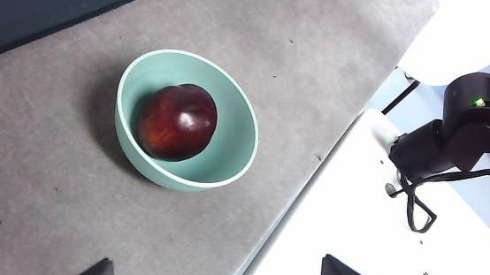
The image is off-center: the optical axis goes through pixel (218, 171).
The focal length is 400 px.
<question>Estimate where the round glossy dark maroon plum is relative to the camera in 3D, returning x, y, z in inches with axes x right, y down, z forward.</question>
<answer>(-1.2, -1.6, 12.0)</answer>
